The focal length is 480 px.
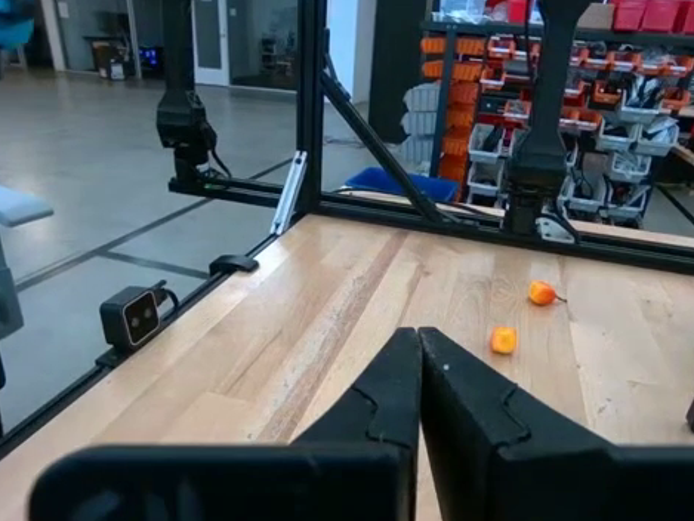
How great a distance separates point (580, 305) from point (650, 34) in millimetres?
2019

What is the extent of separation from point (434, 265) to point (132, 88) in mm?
5906

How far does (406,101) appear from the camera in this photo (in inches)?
116.72

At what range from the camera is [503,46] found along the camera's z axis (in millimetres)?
2665

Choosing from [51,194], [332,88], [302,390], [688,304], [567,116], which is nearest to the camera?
[302,390]

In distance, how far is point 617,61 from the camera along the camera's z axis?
2076 mm

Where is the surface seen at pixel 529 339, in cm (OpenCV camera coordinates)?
(20.3, 8.8, 52.3)

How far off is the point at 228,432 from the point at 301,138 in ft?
1.773

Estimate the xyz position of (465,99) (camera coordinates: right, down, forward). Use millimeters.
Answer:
(701, -946, 2806)

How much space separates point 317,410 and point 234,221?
2.731 meters

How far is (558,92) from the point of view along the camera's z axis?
2.205ft

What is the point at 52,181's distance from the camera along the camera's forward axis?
11.550ft

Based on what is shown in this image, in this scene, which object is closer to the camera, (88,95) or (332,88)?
(332,88)

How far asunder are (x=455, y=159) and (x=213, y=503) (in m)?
3.047

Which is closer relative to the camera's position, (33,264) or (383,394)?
(383,394)

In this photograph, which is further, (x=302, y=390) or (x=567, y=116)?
(x=567, y=116)

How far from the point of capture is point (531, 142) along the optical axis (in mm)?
692

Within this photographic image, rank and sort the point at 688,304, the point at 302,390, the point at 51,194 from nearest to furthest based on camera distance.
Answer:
the point at 302,390 < the point at 688,304 < the point at 51,194

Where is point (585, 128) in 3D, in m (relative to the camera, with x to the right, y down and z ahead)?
(1.107, -0.614, 2.175)

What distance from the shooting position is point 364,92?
16.841 feet

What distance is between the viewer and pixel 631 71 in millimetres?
2059

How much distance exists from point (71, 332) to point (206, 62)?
4.429m

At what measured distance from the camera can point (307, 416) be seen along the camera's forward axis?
405 millimetres
